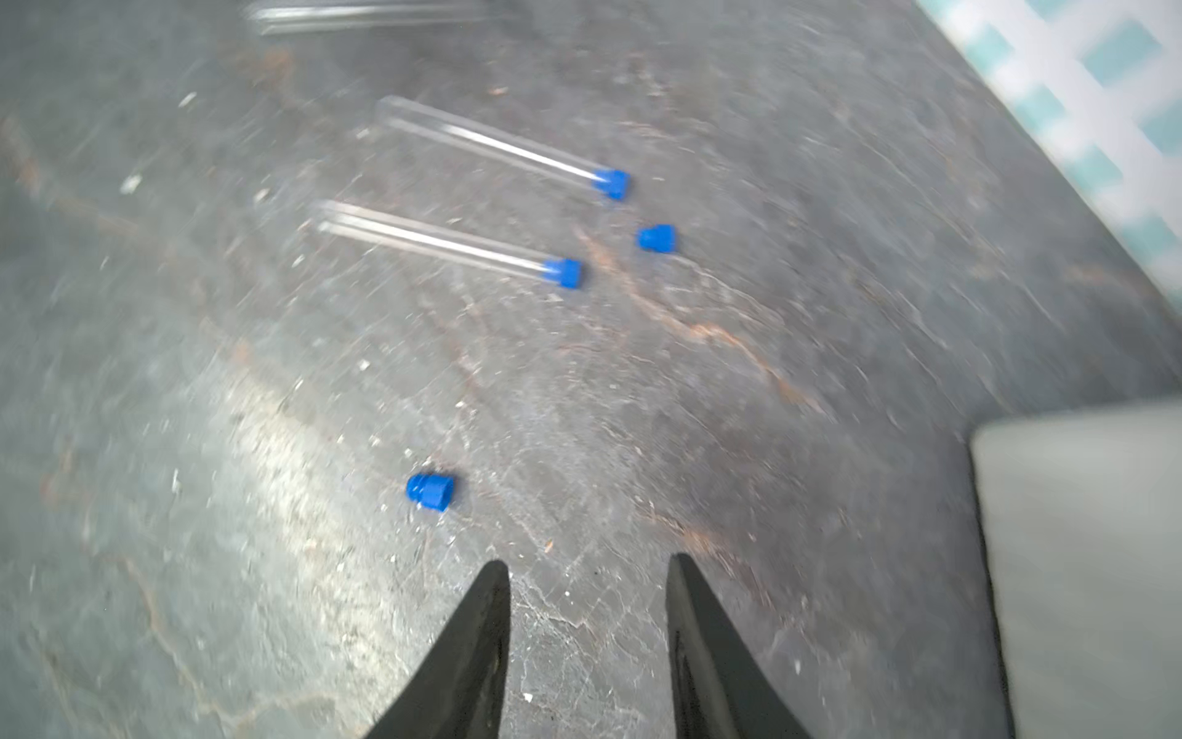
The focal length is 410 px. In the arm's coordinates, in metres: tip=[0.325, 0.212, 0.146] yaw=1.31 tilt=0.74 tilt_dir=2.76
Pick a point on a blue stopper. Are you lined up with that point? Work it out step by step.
Blue stopper: pixel (565, 273)
Spot straight below the gripper: (557, 529)
Offset right in the picture ≈ 0.002 m
Offset up in the picture ≈ 0.134 m
Picture right, in the arm's axes = (cos(yaw), sin(yaw)) = (cos(1.31), sin(1.31)) = (0.258, 0.966)
Picture up, in the arm's axes = (-sin(yaw), cos(yaw)) = (-0.966, 0.258)
Move = offset right · picture right + offset up · picture up = 0.002 · (0.258, 0.966) + 0.134 · (-0.966, 0.258) = (-0.129, 0.037) m
Goal = tip + move = (0.325, 0.212) + (-0.129, 0.037) = (0.196, 0.249) m
Length of the move = √((-0.129)² + 0.037²) = 0.134 m
Lined up (within 0.02 m)? 0.134 ≥ 0.02, so no
